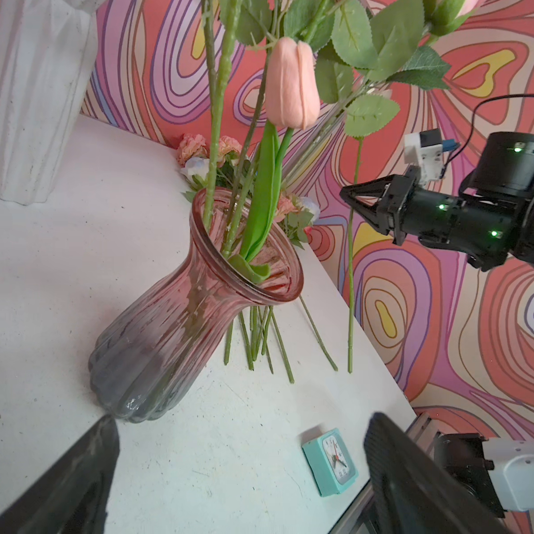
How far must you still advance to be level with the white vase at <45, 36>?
25.4cm
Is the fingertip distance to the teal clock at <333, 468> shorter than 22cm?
No
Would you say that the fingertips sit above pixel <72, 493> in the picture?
Yes
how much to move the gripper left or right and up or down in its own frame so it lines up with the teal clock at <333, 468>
Right: 12.2cm, down: 31.3cm
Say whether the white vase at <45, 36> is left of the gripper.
Yes
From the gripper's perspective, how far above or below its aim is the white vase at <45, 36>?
Up: 13.5cm
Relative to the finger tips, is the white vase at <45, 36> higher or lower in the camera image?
Higher
